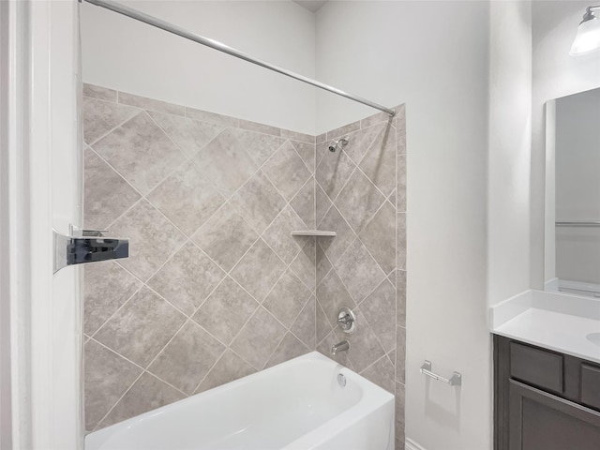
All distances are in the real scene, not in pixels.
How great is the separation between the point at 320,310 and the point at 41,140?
1931mm

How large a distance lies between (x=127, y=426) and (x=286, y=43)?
2396 millimetres

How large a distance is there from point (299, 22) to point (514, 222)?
188 centimetres

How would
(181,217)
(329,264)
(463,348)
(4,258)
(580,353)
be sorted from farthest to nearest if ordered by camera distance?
(329,264) → (181,217) → (463,348) → (580,353) → (4,258)

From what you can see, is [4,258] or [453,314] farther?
[453,314]

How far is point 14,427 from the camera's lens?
0.30 metres

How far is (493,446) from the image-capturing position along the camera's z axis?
1.25m

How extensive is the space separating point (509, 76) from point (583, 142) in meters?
0.48

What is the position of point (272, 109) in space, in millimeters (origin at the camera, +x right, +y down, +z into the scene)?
(-183, -766, 1924)

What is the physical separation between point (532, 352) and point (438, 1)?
5.37 feet

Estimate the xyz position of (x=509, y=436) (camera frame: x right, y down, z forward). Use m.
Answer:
(0.87, 0.88, 1.21)

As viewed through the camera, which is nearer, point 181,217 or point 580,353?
point 580,353

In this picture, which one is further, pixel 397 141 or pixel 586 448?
pixel 397 141

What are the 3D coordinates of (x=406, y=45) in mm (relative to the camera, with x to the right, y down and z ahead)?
(572, -966, 1565)

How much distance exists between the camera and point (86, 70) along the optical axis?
1326mm

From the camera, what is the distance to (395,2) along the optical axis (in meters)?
1.61

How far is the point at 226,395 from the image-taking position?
65.1 inches

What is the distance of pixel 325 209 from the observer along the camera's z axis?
6.64 feet

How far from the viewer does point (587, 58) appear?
137 centimetres

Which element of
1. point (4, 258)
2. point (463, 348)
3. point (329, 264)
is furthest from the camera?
point (329, 264)

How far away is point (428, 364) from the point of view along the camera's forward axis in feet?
4.70

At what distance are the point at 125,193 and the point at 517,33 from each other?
2056 mm

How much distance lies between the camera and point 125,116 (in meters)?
1.41
